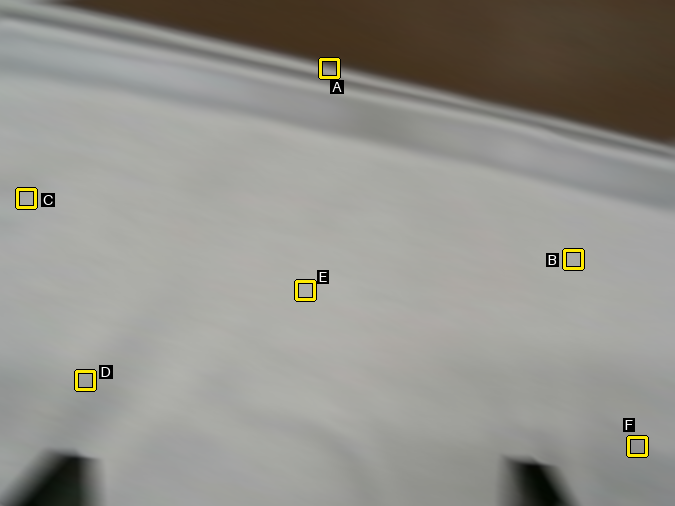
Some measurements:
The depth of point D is 424 mm.
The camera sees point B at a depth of 469 mm.
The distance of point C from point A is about 201 mm.
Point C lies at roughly 423 mm from the camera.
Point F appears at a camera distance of 470 mm.
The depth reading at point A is 452 mm.
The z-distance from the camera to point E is 445 mm.
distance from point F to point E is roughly 243 mm
